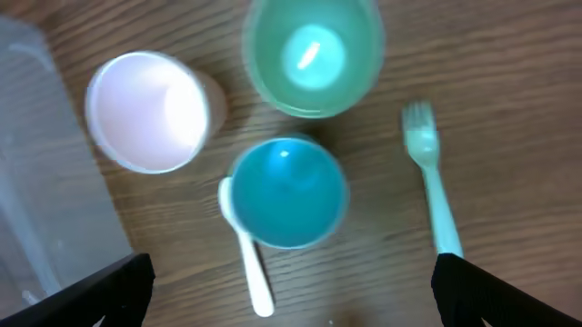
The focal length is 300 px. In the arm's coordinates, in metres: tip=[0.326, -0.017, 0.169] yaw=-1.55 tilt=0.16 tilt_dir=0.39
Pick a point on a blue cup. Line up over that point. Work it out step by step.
Blue cup: at (287, 196)
Where the gripper would land: (298, 168)
Error right in the picture ≈ -0.007 m
Error up in the picture ≈ -0.020 m
Picture right, in the arm's axes = (cos(yaw), sin(yaw)) = (cos(-1.55), sin(-1.55)) = (0.021, -1.000)
Picture up, in the arm's axes = (-sin(yaw), cos(yaw)) = (1.000, 0.021)
Move = error right × picture right + error up × picture up = -0.007 × (0.021, -1.000) + (-0.020) × (1.000, 0.021) = (-0.020, 0.007) m
Target = tip + move = (0.326, -0.017) + (-0.020, 0.007) = (0.306, -0.010) m
Length of the move = √((-0.020)² + 0.007²) = 0.021 m
Already lined up (within 0.02 m)? 0.021 ≥ 0.02, so no
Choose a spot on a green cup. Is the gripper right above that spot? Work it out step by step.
Green cup: at (314, 39)
Where the gripper would land: (298, 168)
Error right in the picture ≈ 0.009 m
Error up in the picture ≈ 0.090 m
Picture right, in the arm's axes = (cos(yaw), sin(yaw)) = (cos(-1.55), sin(-1.55)) = (0.021, -1.000)
Picture up, in the arm's axes = (-sin(yaw), cos(yaw)) = (1.000, 0.021)
Move = error right × picture right + error up × picture up = 0.009 × (0.021, -1.000) + 0.090 × (1.000, 0.021) = (0.090, -0.007) m
Target = tip + move = (0.326, -0.017) + (0.090, -0.007) = (0.416, -0.024) m
Length of the move = √(0.090² + (-0.007)²) = 0.090 m
Lined up (within 0.02 m)? 0.090 ≥ 0.02, so no
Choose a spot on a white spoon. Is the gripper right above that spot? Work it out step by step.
White spoon: at (261, 299)
Where the gripper would land: (298, 168)
Error right in the picture ≈ -0.039 m
Error up in the picture ≈ -0.159 m
Picture right, in the arm's axes = (cos(yaw), sin(yaw)) = (cos(-1.55), sin(-1.55)) = (0.021, -1.000)
Picture up, in the arm's axes = (-sin(yaw), cos(yaw)) = (1.000, 0.021)
Move = error right × picture right + error up × picture up = -0.039 × (0.021, -1.000) + (-0.159) × (1.000, 0.021) = (-0.160, 0.036) m
Target = tip + move = (0.326, -0.017) + (-0.160, 0.036) = (0.166, 0.019) m
Length of the move = √((-0.160)² + 0.036²) = 0.164 m
Lined up (within 0.02 m)? 0.164 ≥ 0.02, so no
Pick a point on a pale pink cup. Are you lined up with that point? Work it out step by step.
Pale pink cup: at (156, 104)
Where the gripper would land: (298, 168)
Error right in the picture ≈ -0.113 m
Error up in the picture ≈ 0.041 m
Picture right, in the arm's axes = (cos(yaw), sin(yaw)) = (cos(-1.55), sin(-1.55)) = (0.021, -1.000)
Picture up, in the arm's axes = (-sin(yaw), cos(yaw)) = (1.000, 0.021)
Move = error right × picture right + error up × picture up = -0.113 × (0.021, -1.000) + 0.041 × (1.000, 0.021) = (0.039, 0.114) m
Target = tip + move = (0.326, -0.017) + (0.039, 0.114) = (0.365, 0.097) m
Length of the move = √(0.039² + 0.114²) = 0.120 m
Lined up (within 0.02 m)? 0.120 ≥ 0.02, so no
